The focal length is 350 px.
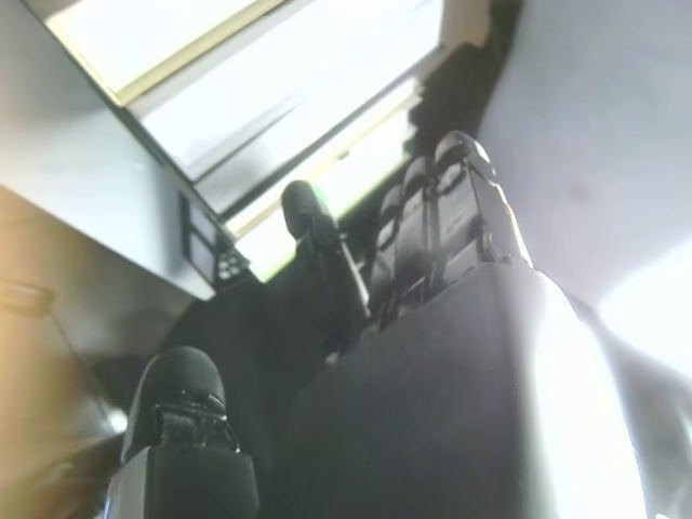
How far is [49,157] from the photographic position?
13.69 inches

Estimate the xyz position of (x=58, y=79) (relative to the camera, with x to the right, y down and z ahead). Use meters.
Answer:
(-0.280, -0.177, 0.311)

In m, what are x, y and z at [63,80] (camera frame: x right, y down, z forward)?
(-0.278, -0.177, 0.314)

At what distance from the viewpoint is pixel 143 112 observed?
111 mm

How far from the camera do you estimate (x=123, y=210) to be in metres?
0.449

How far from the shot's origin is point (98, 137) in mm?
370

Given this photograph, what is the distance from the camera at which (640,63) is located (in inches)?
8.72

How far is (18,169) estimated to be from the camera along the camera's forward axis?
0.336 metres

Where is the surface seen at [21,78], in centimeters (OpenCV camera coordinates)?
(-29.6, -16.8, 29.1)

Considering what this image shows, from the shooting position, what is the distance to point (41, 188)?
14.33 inches

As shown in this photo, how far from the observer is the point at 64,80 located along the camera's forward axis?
315 mm

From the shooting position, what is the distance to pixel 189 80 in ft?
0.378
